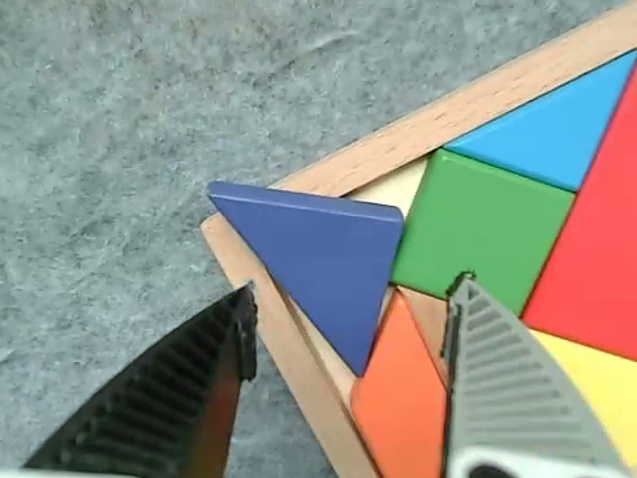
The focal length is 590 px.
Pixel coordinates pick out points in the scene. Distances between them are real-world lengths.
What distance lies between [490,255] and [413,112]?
0.040 meters

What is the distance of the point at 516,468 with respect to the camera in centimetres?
7.7

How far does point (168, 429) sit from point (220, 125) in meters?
0.084

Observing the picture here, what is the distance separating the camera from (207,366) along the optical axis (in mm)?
106

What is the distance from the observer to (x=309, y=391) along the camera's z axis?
16.2 centimetres

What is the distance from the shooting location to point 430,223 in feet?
0.482

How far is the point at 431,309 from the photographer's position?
154 millimetres

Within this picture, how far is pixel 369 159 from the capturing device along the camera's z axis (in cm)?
14.4

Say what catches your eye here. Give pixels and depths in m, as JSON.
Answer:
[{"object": "dark blue triangle", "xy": [322, 248], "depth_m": 0.139}, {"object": "wooden tray", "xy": [485, 99], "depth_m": 0.140}]

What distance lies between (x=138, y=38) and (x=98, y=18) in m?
0.011

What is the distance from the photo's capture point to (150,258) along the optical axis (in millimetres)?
160

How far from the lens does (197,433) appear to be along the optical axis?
0.294 ft

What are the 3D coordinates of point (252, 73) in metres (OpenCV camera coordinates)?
(-0.017, -0.042, 0.146)

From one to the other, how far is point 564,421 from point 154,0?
126mm

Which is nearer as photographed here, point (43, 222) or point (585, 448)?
point (585, 448)

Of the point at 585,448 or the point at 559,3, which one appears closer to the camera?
the point at 585,448

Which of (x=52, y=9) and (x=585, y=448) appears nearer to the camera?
(x=585, y=448)

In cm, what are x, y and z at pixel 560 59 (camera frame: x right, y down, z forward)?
(5.6, -4.1, 13.7)
